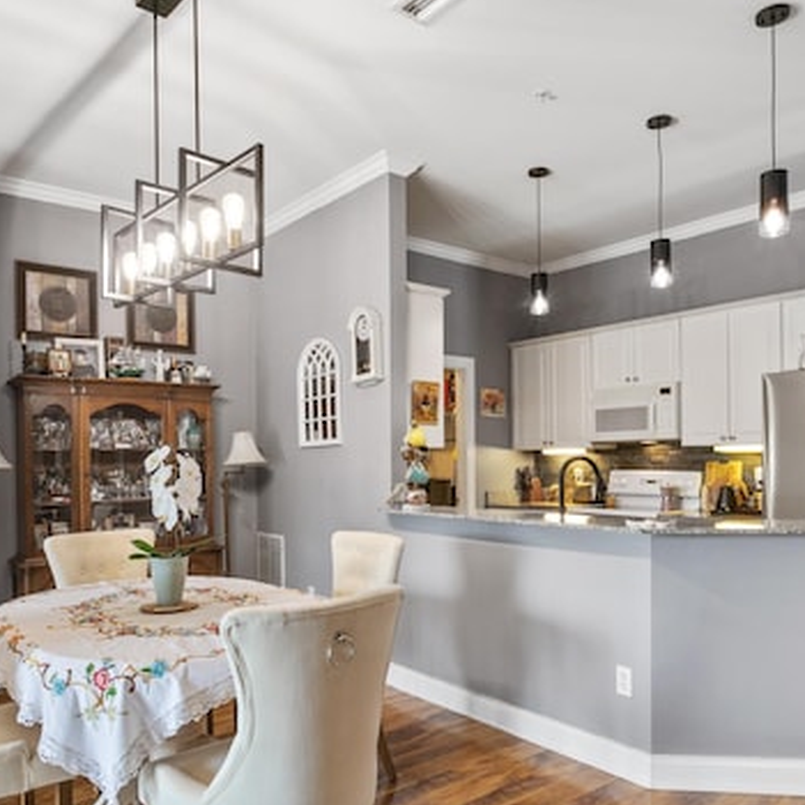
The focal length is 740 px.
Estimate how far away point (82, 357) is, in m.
4.719
